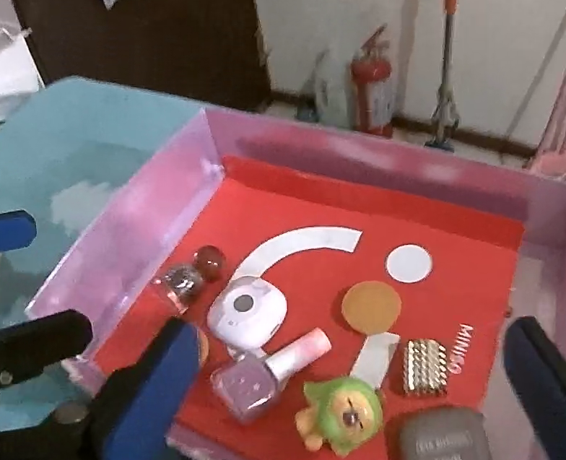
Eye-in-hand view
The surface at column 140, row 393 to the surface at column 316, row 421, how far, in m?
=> About 0.157 m apart.
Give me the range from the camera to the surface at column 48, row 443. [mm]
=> It's roughly 69 mm from the lens.
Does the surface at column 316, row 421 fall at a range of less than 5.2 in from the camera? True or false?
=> False
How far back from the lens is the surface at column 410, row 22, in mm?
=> I'd say 1159 mm.
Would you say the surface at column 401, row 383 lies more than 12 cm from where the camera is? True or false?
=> True
